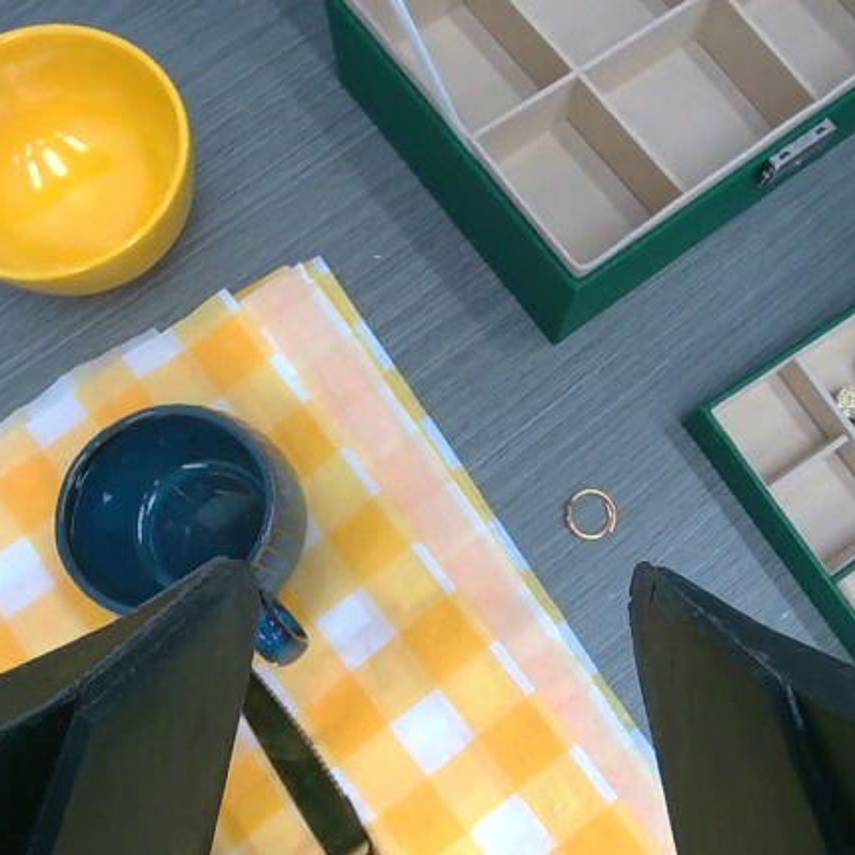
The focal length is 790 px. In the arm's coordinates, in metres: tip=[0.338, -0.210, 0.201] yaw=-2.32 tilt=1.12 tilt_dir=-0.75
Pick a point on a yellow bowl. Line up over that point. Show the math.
Yellow bowl: at (46, 144)
Where the gripper would land: (445, 630)
Offset right in the image ≈ -0.173 m
Offset up in the image ≈ 0.207 m
Image right, in the arm's axes = (cos(yaw), sin(yaw)) = (cos(-2.32), sin(-2.32)) = (-0.681, -0.732)
Image up, in the arm's axes = (-sin(yaw), cos(yaw)) = (0.732, -0.681)
Move = offset right * image right + offset up * image up = -0.173 * (-0.681, -0.732) + 0.207 * (0.732, -0.681) = (0.269, -0.014) m
Goal = tip + move = (0.338, -0.210) + (0.269, -0.014) = (0.607, -0.224) m
Length of the move = sqrt(0.269^2 + (-0.014)^2) = 0.269 m
Lined up already (within 0.02 m)? 0.269 >= 0.02, so no
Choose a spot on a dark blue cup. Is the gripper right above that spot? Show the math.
Dark blue cup: at (180, 488)
Where the gripper would land: (445, 630)
Offset right in the image ≈ -0.112 m
Offset up in the image ≈ 0.059 m
Image right, in the arm's axes = (cos(yaw), sin(yaw)) = (cos(-2.32), sin(-2.32)) = (-0.681, -0.732)
Image up, in the arm's axes = (-sin(yaw), cos(yaw)) = (0.732, -0.681)
Move = offset right * image right + offset up * image up = -0.112 * (-0.681, -0.732) + 0.059 * (0.732, -0.681) = (0.119, 0.042) m
Goal = tip + move = (0.338, -0.210) + (0.119, 0.042) = (0.457, -0.168) m
Length of the move = sqrt(0.119^2 + 0.042^2) = 0.126 m
Lined up (within 0.02 m)? 0.126 >= 0.02, so no
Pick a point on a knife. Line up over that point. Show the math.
Knife: at (330, 818)
Where the gripper would land: (445, 630)
Offset right in the image ≈ -0.046 m
Offset up in the image ≈ -0.073 m
Image right, in the arm's axes = (cos(yaw), sin(yaw)) = (cos(-2.32), sin(-2.32)) = (-0.681, -0.732)
Image up, in the arm's axes = (-sin(yaw), cos(yaw)) = (0.732, -0.681)
Move = offset right * image right + offset up * image up = -0.046 * (-0.681, -0.732) + (-0.073) * (0.732, -0.681) = (-0.022, 0.083) m
Goal = tip + move = (0.338, -0.210) + (-0.022, 0.083) = (0.316, -0.127) m
Length of the move = sqrt((-0.022)^2 + 0.083^2) = 0.086 m
Lined up already (within 0.02 m)? 0.086 >= 0.02, so no
